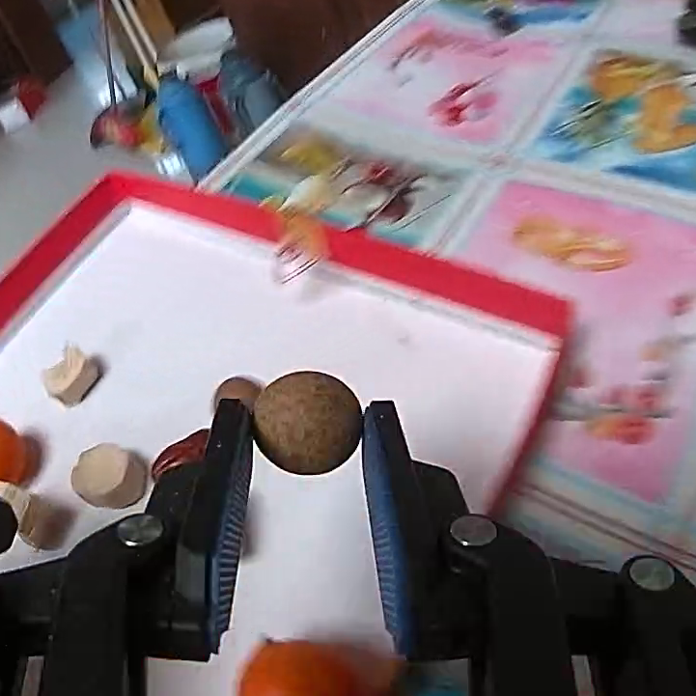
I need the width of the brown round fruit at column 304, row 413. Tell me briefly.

About 0.8 inches, judging by the image.

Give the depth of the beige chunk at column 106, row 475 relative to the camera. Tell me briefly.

Around 8.0 inches.

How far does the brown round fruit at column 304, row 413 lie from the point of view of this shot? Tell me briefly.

Approximately 4.5 inches.

